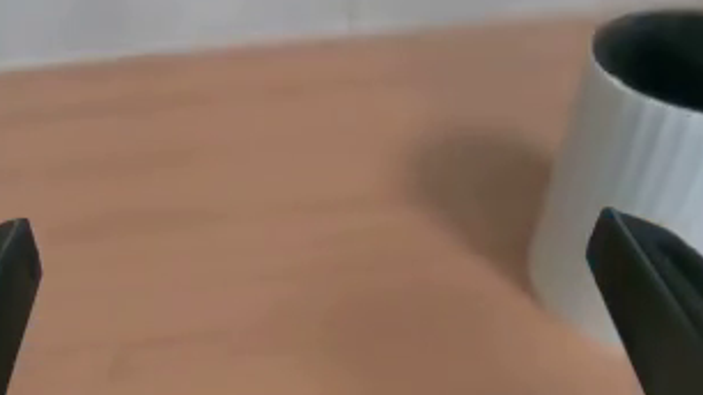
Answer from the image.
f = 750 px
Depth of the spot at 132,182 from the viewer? It's roughly 71.5 cm from the lens.
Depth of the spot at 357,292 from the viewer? It's roughly 60.6 cm from the lens.
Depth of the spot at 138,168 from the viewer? It's roughly 73.3 cm from the lens.
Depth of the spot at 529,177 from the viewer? It's roughly 74.4 cm from the lens.
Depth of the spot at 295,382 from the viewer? It's roughly 52.8 cm from the lens.
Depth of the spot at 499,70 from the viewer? It's roughly 92.0 cm from the lens.
